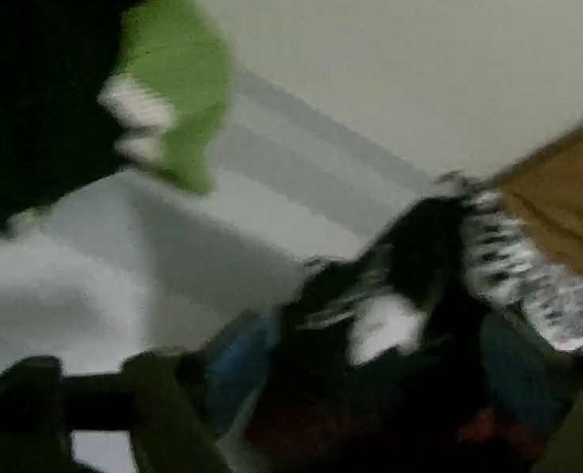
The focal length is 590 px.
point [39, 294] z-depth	23.7 cm
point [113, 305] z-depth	25.8 cm
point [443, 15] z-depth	50.3 cm
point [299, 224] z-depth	39.8 cm
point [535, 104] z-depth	57.7 cm
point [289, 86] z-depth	54.2 cm
